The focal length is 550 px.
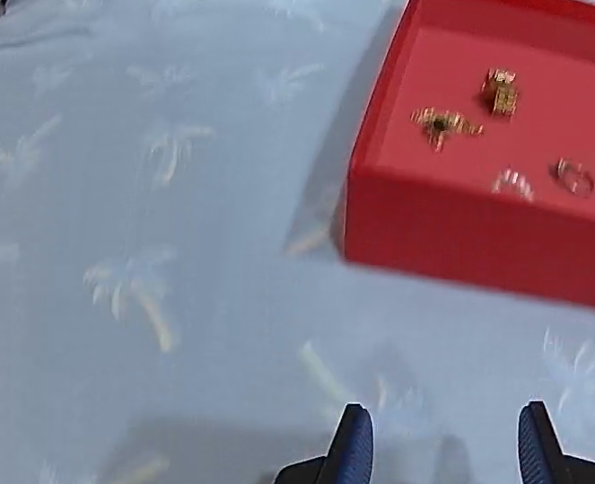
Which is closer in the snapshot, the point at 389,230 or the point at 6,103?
the point at 389,230

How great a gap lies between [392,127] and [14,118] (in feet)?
0.744

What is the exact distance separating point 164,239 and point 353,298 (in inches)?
3.31

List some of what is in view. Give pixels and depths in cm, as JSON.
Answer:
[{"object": "red tray", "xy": [587, 266], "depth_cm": 18.3}, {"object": "gold watch", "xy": [502, 92], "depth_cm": 29.1}]

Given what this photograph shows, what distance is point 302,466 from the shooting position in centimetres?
9.7

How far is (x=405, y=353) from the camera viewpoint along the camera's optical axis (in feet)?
0.618

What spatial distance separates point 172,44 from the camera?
1.154 feet

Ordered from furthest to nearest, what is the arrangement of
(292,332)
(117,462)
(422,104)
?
(422,104)
(292,332)
(117,462)

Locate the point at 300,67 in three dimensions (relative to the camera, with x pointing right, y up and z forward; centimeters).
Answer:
(-0.2, 10.7, 33.2)

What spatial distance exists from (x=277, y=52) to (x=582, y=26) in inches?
8.40

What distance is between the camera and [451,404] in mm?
173

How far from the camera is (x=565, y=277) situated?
19.1 cm

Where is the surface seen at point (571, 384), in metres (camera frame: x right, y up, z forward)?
(0.096, -0.052, 0.175)

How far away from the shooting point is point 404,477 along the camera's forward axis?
0.509ft

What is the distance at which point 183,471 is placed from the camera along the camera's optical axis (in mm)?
158

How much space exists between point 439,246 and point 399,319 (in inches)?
1.20

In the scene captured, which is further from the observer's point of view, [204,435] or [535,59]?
[535,59]

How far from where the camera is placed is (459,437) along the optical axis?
0.164 m
